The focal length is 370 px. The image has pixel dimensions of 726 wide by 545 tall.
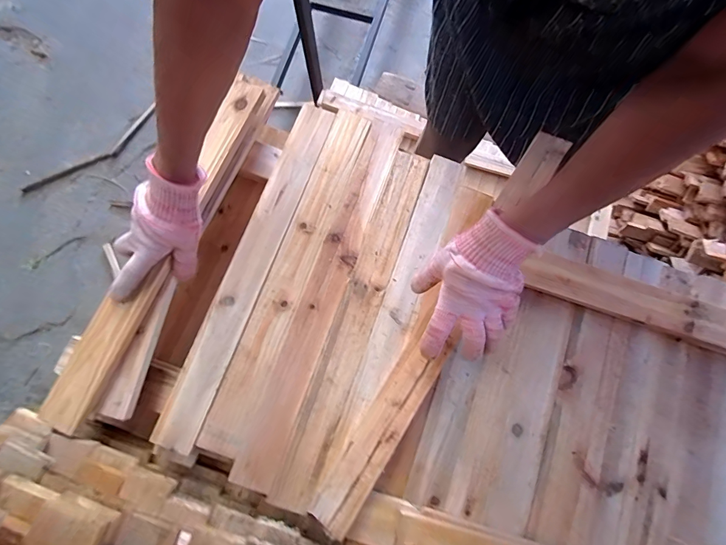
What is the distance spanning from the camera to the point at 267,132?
591mm

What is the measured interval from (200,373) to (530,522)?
0.45 meters

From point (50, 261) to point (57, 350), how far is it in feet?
1.36

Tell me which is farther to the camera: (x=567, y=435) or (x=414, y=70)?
(x=414, y=70)

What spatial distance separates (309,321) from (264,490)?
20.9 cm

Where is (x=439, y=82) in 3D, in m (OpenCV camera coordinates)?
(0.124, -0.308, 0.595)

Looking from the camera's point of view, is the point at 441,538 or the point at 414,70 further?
the point at 414,70

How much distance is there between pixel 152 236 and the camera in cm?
43.5

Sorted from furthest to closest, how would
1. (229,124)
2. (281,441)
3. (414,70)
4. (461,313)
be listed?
(414,70) → (229,124) → (281,441) → (461,313)

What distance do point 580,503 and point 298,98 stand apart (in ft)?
6.61

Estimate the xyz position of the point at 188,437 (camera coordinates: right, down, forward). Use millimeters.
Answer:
(-212, 201, 447)

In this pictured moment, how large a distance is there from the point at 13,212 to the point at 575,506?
7.711 feet

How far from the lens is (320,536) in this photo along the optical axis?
18.21 inches

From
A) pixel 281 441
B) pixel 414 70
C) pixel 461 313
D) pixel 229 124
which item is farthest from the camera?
pixel 414 70

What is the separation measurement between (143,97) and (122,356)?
6.321 feet

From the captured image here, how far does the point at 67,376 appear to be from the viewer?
442 mm

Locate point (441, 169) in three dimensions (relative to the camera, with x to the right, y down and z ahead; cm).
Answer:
(11.6, -15.3, 54.5)

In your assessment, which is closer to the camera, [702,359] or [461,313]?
[461,313]

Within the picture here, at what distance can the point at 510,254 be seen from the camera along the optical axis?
1.263 feet

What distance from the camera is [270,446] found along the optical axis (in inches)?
17.80

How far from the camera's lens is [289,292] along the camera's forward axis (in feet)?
1.62

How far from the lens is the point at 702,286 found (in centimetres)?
51.9

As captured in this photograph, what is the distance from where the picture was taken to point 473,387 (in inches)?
19.02
